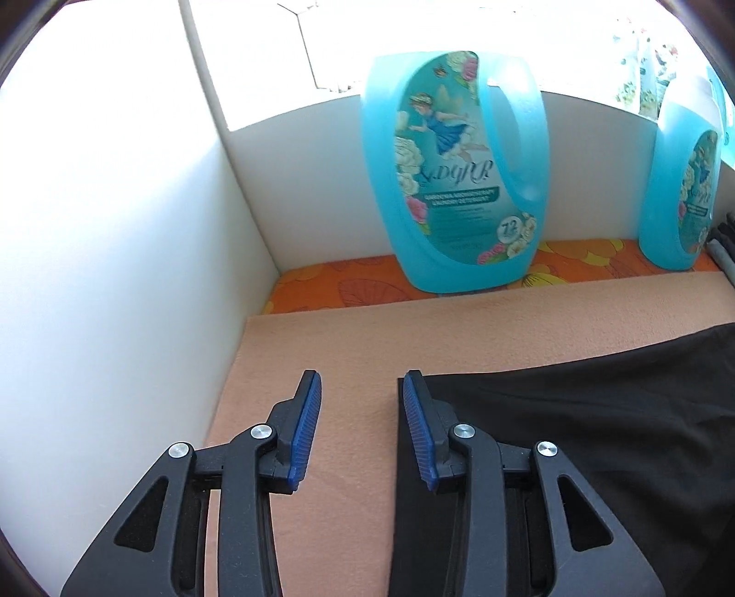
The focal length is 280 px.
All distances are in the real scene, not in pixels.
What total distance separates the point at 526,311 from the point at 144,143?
0.353 meters

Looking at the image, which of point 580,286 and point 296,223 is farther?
point 296,223

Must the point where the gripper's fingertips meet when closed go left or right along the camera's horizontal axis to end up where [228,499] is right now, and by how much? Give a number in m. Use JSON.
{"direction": "left", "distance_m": 0.031}

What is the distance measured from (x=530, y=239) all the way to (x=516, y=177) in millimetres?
63

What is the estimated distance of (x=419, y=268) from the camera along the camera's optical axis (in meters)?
0.260

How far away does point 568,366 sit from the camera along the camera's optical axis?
6.69 inches

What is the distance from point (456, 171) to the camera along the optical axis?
185 mm

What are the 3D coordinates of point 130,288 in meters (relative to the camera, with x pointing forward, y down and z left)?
(0.147, -0.011, 0.160)

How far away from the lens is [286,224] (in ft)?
1.056

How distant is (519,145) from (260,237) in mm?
303

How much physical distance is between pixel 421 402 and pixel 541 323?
0.598ft

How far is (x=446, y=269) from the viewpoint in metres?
0.249

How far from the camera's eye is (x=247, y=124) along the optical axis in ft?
0.786

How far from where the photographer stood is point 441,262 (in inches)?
9.62

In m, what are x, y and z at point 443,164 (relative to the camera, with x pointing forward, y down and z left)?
(0.184, -0.103, -0.060)

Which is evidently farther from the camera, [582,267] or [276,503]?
[582,267]

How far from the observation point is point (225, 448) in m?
0.072

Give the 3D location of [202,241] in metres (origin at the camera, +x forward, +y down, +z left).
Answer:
(0.227, -0.058, 0.146)

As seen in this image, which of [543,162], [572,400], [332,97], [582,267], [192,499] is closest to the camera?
[192,499]

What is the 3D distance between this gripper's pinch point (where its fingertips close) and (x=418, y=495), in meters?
0.087

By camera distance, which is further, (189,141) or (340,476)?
(189,141)

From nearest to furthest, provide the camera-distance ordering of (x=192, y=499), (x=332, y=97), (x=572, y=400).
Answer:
1. (x=192, y=499)
2. (x=572, y=400)
3. (x=332, y=97)

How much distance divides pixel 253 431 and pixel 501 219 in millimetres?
230

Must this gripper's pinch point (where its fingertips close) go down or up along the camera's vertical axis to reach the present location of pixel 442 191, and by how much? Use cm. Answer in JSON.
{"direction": "up", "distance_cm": 12.2}

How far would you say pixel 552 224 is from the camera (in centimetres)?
27.7

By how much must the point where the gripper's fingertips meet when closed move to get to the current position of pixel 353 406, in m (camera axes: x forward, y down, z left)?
(0.070, 0.040, 0.006)

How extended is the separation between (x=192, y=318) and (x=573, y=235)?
43.4 centimetres
